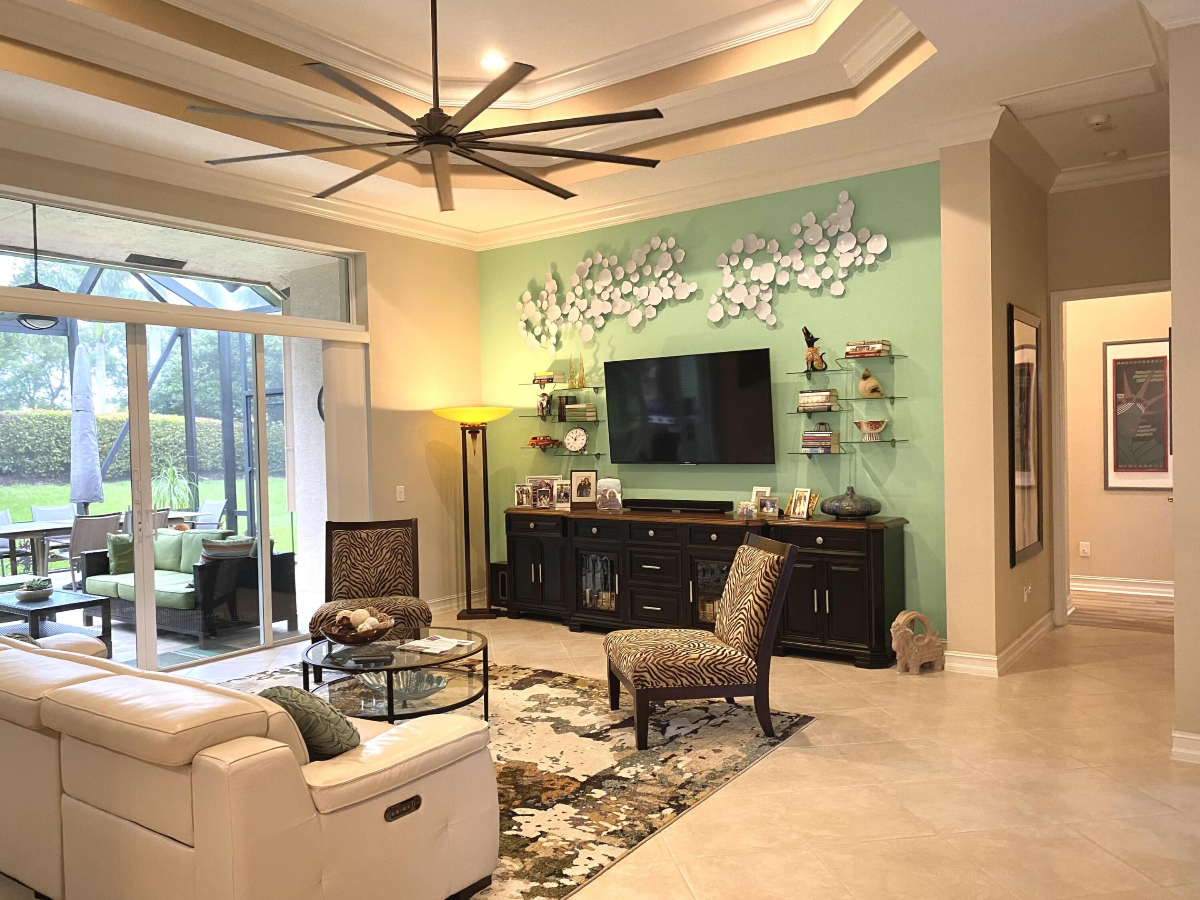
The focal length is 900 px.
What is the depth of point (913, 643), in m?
5.54
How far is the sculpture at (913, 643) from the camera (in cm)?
559.9
